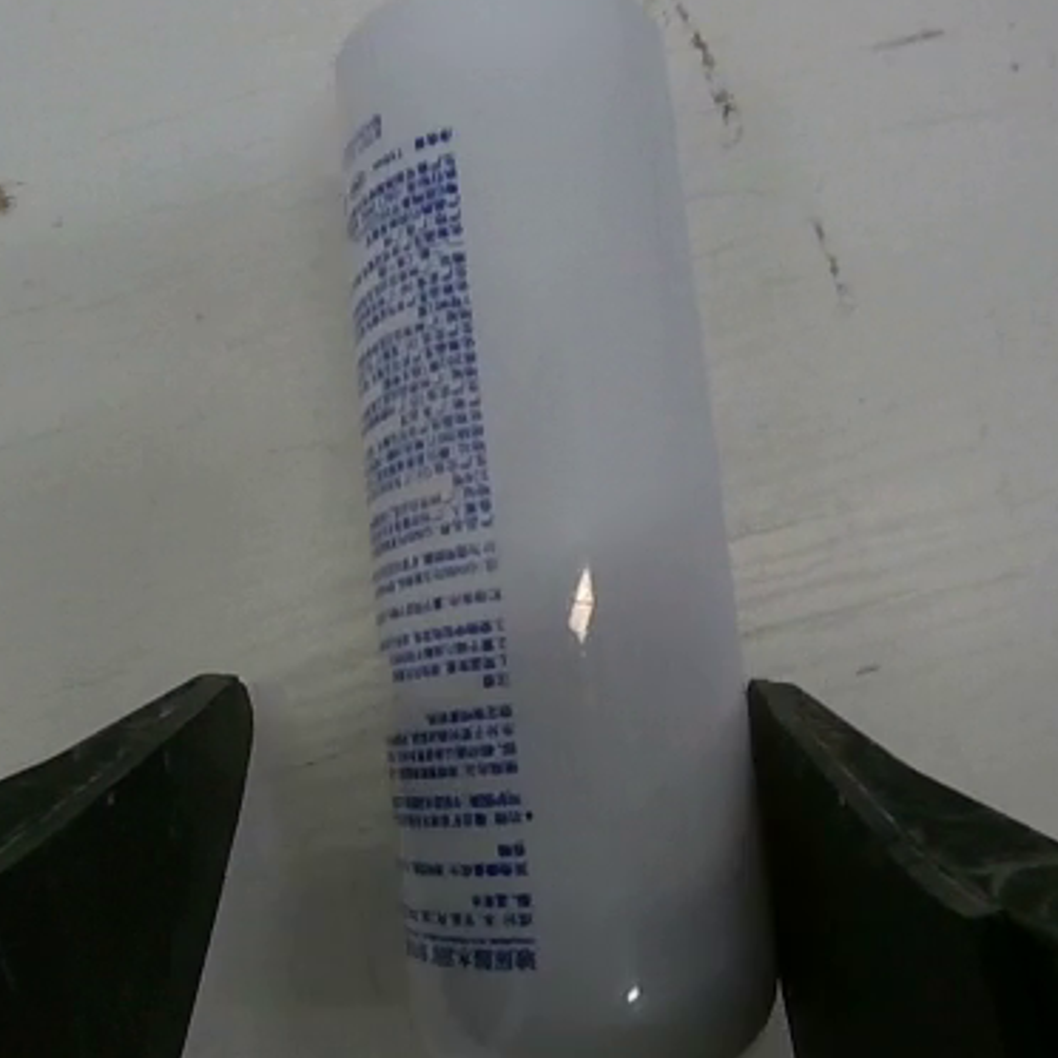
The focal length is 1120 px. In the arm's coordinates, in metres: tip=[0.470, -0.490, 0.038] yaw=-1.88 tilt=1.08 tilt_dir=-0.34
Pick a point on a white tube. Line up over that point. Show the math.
White tube: pixel (556, 590)
Where the gripper would land: (490, 705)
Error right in the image: about 0.007 m
Error up in the image: about 0.010 m
Image right, in the arm's axes = (cos(yaw), sin(yaw)) = (cos(-1.88), sin(-1.88)) = (-0.304, -0.953)
Image up, in the arm's axes = (-sin(yaw), cos(yaw)) = (0.953, -0.304)
Move = error right * image right + error up * image up = 0.007 * (-0.304, -0.953) + 0.010 * (0.953, -0.304) = (0.007, -0.010) m
New position = tip + move = (0.470, -0.490) + (0.007, -0.010) = (0.477, -0.500) m
Distance to move = sqrt(0.007^2 + (-0.010)^2) = 0.012 m
Lined up before the move (within 0.02 m)? 0.012 < 0.02, so yes
